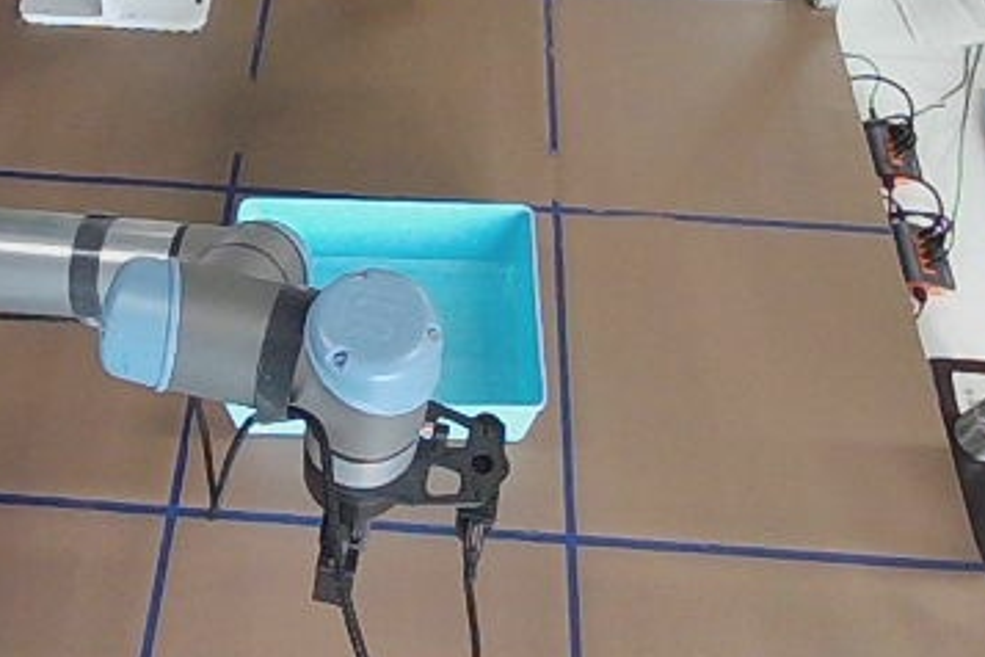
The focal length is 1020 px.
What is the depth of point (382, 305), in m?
0.56
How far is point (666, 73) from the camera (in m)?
1.37
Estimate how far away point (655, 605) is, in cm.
97.1
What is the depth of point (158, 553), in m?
1.00
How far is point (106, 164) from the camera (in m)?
1.28
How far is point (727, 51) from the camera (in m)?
1.40
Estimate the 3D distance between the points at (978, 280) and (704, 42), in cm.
46.2
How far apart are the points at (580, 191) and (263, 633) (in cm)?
63.3
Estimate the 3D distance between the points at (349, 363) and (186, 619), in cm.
54.4
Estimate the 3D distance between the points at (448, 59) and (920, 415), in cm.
70.9
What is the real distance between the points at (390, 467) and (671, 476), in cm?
51.8
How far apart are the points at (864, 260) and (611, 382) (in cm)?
35.4
